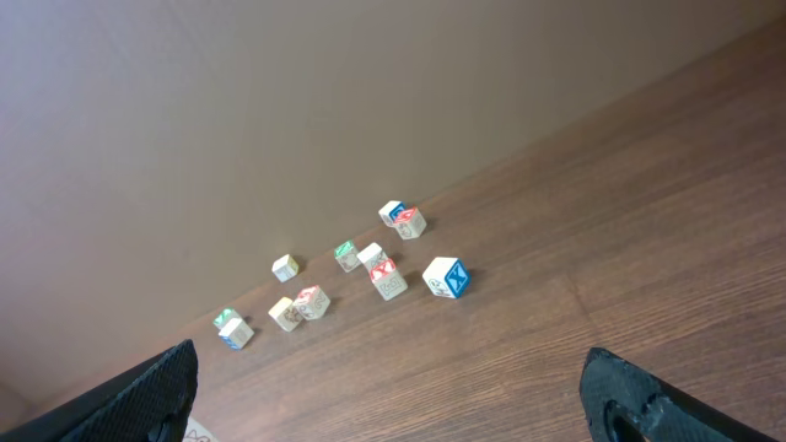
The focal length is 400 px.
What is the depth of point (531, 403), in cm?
27.1
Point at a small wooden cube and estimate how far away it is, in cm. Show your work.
Location: (312, 301)
Opposite edges: (301, 314), (323, 292)
Size in the image = √((323 - 301)² + (314 - 292)²) = 31 px
Real size ≈ 4.2 cm
Distance = focal length · real size / size in the image = 400 · 4.2 / 31 = 54.2 cm
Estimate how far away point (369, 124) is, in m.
0.605
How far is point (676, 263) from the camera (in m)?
0.300
